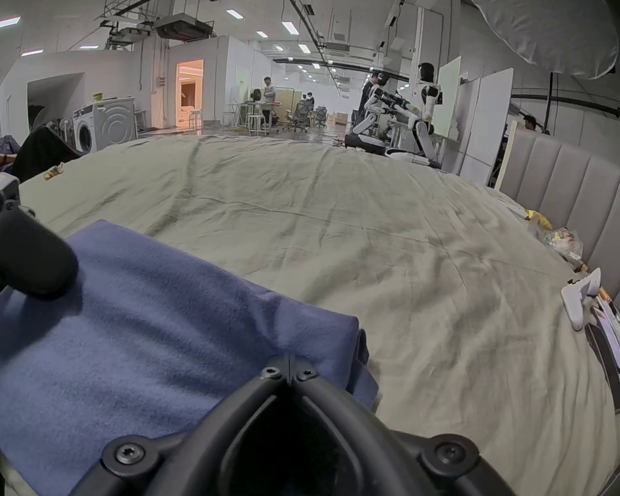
From where this photo was taken, how far away is the spot at pixel (154, 346)? Reply in plain English.
The camera is separated from the spot at pixel (154, 346) by 10.1 centimeters.
From where this photo was taken, how far away is the spot at pixel (488, 234)? Reply in plain English.
The camera is separated from the spot at pixel (488, 234) by 37.0 centimeters.
From where this photo was taken, how far away is the spot at pixel (335, 376)? Reply in plain English.
The camera is separated from the spot at pixel (335, 376) by 11.0 centimeters.
From where this photo was taken, how far away is the spot at pixel (460, 257)? Reply in plain English.
The camera is separated from the spot at pixel (460, 257) by 27.4 centimeters.
